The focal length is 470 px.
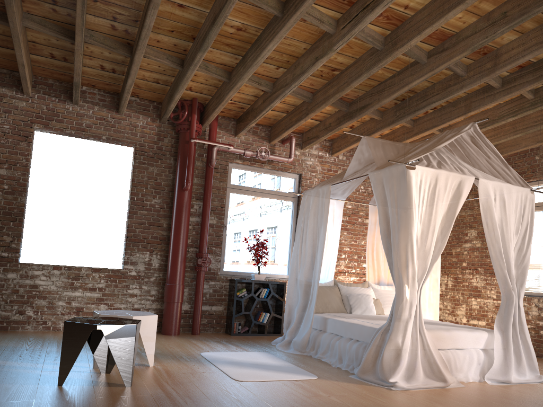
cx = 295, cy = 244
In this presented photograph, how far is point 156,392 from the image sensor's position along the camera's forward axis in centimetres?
354

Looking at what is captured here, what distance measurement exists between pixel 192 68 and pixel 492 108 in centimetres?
412

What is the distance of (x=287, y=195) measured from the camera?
7.88 m

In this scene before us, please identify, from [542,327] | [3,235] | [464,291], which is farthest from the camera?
[464,291]

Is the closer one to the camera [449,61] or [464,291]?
[449,61]

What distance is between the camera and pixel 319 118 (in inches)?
285

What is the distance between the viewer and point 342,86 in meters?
5.67

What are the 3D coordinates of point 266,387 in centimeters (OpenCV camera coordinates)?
(-23, 121, 395)

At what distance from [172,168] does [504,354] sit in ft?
16.7

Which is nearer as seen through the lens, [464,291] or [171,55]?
[171,55]

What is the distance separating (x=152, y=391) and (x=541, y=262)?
6.03m

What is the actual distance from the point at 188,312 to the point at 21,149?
3.15 m

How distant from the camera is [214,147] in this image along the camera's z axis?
22.5ft

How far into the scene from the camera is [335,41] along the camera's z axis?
15.3 ft

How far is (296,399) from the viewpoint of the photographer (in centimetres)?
360

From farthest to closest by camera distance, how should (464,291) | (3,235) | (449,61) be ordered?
1. (464,291)
2. (3,235)
3. (449,61)

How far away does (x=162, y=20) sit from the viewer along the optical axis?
4.83 m

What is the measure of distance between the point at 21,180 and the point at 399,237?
493cm

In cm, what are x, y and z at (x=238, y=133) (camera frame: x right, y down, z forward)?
(-89, -173, 729)

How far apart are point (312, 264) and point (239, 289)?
5.39 feet

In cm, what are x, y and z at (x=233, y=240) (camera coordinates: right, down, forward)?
(-98, -6, 746)

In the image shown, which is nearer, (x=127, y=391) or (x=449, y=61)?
(x=127, y=391)

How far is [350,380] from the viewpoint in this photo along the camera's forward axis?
4444 mm
